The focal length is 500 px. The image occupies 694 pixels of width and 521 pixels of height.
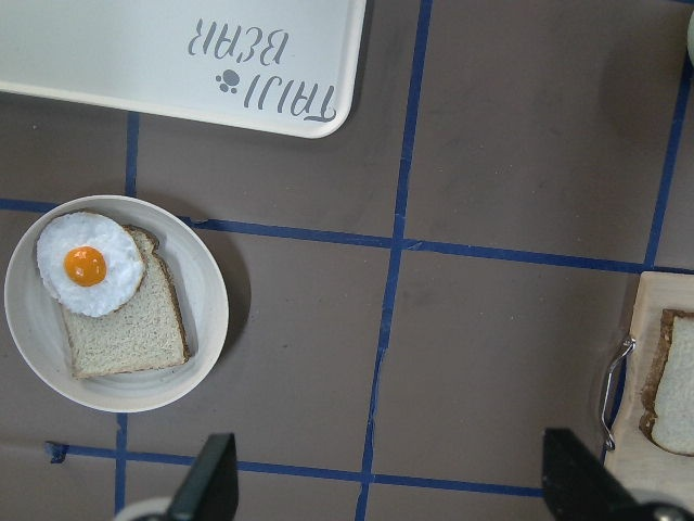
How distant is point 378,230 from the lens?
0.460m

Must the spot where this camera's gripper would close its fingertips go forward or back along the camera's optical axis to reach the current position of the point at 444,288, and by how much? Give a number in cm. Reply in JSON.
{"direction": "forward", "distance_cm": 31.0}

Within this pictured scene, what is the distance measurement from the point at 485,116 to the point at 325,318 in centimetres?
23.2

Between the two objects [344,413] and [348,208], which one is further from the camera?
[344,413]

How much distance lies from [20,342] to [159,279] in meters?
0.139

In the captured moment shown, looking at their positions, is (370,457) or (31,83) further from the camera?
(370,457)

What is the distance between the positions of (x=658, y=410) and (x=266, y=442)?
1.225ft

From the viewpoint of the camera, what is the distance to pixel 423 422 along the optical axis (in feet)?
1.616

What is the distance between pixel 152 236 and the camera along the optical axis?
17.73 inches

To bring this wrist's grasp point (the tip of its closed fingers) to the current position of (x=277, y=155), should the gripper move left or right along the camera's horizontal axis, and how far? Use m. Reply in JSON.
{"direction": "left", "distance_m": 0.076}

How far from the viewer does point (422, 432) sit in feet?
1.622

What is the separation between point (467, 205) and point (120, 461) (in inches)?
16.50

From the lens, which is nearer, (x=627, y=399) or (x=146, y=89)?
(x=146, y=89)

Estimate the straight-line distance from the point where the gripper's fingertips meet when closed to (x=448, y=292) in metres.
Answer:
0.322

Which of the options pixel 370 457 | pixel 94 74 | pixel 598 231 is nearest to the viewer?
pixel 94 74

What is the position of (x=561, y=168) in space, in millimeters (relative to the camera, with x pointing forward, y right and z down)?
(451, 190, -82)

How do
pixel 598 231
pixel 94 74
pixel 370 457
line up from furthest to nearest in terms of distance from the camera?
pixel 370 457
pixel 598 231
pixel 94 74

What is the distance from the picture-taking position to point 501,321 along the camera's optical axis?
0.475 metres

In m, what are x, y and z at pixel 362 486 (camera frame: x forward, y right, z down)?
(0.504, 0.013, 0.226)

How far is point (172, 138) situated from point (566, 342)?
16.07 inches

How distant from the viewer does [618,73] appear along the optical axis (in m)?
0.437

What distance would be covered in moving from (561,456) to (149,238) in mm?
396

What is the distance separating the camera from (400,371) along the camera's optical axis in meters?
0.483

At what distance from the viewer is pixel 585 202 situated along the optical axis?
17.98 inches

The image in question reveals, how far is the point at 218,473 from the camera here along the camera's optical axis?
127mm

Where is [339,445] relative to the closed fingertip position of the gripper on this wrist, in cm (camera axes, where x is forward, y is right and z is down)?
(33.6, -2.1, 12.4)

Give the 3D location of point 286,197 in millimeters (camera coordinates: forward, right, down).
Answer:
(454, -56, -57)
